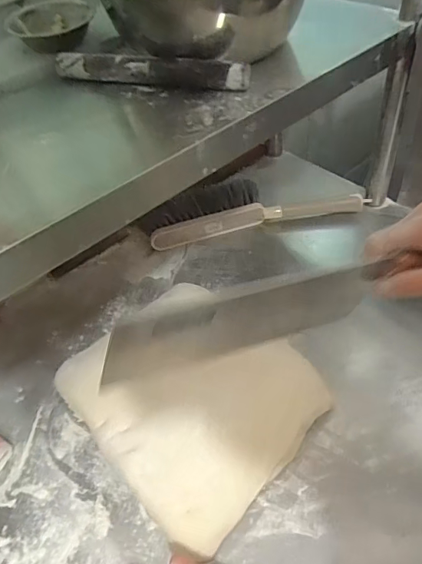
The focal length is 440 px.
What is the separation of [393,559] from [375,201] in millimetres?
555

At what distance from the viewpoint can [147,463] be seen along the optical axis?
453mm

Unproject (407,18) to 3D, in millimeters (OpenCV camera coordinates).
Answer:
(258, -344, 580)

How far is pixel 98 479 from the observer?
50.4 centimetres

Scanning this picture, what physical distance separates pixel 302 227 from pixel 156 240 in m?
0.256

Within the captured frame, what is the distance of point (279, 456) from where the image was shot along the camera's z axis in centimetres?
47.1

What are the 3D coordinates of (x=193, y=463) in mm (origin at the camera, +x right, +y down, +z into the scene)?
(-18, 188, 448)

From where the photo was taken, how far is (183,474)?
44.2cm

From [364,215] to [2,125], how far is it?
22.71 inches

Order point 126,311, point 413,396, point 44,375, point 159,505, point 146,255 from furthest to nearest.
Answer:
point 146,255 → point 126,311 → point 44,375 → point 413,396 → point 159,505

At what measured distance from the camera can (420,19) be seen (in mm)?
565

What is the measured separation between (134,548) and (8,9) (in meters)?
0.693

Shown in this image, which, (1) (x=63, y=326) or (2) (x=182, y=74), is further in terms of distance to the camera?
(1) (x=63, y=326)

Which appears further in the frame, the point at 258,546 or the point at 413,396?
the point at 413,396

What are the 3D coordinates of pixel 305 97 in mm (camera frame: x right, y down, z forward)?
(106, -205, 493)

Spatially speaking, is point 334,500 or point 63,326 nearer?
point 334,500

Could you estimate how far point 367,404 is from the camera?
536 mm

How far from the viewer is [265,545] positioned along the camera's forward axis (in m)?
0.439

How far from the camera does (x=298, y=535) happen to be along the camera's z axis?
0.441 meters

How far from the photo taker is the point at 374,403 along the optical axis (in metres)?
0.537

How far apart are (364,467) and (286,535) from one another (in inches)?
4.57

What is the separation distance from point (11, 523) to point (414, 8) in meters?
0.791

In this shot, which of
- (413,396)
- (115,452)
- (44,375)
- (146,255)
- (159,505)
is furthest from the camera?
(146,255)
